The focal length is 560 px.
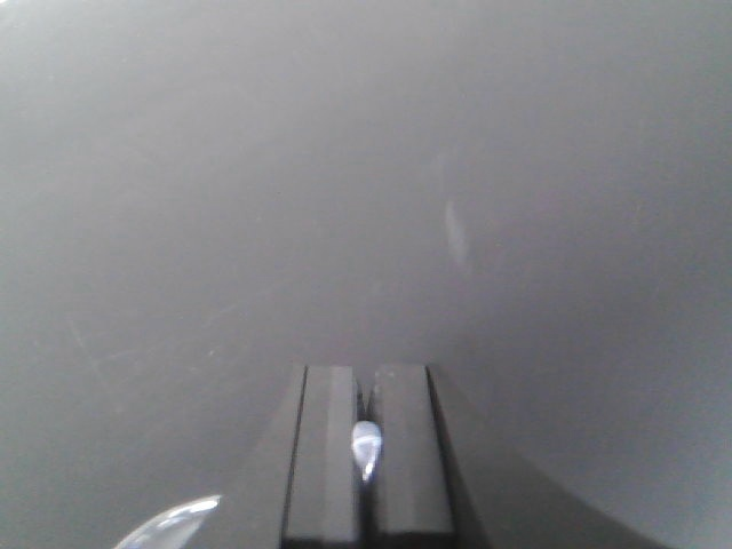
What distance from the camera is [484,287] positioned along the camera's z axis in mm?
304

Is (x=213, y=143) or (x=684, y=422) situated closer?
(x=684, y=422)

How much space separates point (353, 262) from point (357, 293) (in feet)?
0.063

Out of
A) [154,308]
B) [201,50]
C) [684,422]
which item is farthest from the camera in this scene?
[201,50]

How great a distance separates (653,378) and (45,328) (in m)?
0.324

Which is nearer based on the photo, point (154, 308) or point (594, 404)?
point (594, 404)

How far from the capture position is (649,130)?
1.142ft

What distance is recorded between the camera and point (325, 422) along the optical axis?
0.301 feet

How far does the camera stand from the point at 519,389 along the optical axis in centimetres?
27.9

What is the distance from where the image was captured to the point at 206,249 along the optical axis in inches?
13.04

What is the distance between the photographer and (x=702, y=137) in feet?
1.115

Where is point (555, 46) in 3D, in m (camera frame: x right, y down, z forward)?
(0.126, -0.141, 0.379)

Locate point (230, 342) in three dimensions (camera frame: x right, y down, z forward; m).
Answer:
(-0.073, 0.046, 0.303)

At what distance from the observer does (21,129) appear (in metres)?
0.392

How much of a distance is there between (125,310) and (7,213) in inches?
4.36

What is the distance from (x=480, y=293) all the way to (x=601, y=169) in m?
0.110

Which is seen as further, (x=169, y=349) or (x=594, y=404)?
(x=169, y=349)

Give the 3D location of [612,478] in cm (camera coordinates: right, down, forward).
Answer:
(11.0, 9.9, 25.4)

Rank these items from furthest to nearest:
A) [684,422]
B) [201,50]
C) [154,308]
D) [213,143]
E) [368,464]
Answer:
[201,50] > [213,143] > [154,308] > [684,422] > [368,464]

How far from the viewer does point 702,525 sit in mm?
231

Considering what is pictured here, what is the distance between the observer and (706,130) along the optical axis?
1.122ft

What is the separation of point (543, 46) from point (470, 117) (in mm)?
76

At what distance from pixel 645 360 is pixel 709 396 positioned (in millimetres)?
31
